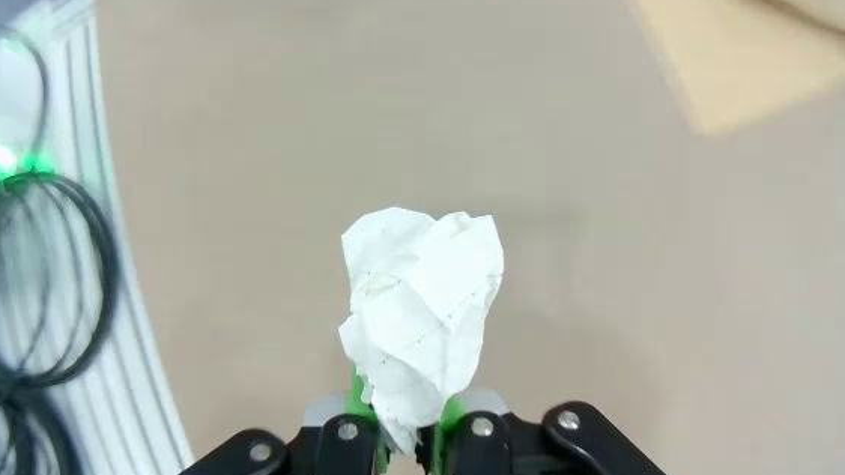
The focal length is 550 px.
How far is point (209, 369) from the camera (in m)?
0.29
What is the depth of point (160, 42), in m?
0.32
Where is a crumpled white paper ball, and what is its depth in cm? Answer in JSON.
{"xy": [420, 310], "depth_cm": 10.8}
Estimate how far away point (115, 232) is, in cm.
47.1
